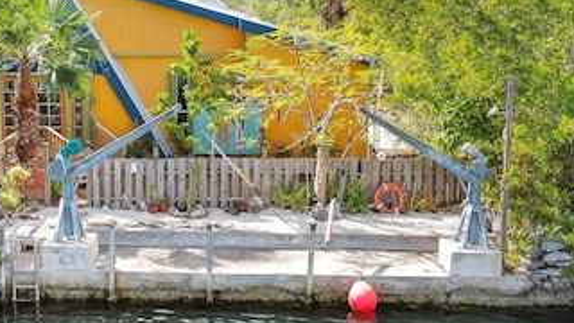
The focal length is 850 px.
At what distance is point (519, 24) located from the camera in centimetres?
1478

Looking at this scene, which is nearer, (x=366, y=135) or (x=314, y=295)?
(x=314, y=295)

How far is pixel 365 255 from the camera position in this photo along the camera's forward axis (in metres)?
15.4

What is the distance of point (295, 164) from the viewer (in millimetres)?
18149

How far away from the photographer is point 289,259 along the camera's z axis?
15012mm

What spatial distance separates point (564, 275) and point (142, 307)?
6.83 m

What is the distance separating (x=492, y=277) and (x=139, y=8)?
35.7 feet

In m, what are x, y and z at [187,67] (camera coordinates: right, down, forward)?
(-2.23, -2.11, 18.93)

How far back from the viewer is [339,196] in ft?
58.8

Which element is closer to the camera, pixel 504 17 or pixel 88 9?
pixel 504 17

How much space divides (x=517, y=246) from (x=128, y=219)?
23.3 feet

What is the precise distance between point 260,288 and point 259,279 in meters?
0.17

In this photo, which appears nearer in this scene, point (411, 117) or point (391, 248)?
point (391, 248)

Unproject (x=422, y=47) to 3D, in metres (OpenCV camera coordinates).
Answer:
(2.52, -2.15, 16.56)

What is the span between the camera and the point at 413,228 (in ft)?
54.7

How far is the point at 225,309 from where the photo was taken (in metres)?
13.9

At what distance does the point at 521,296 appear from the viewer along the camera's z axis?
14551 mm

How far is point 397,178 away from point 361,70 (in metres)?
3.34

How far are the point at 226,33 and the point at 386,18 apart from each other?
4233mm

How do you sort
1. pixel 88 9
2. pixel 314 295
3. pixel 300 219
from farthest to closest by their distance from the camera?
1. pixel 88 9
2. pixel 300 219
3. pixel 314 295

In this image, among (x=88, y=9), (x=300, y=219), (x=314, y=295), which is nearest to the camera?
(x=314, y=295)

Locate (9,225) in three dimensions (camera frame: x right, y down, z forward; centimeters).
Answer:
(-526, 122, 1569)

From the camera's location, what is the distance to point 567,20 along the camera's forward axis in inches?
558
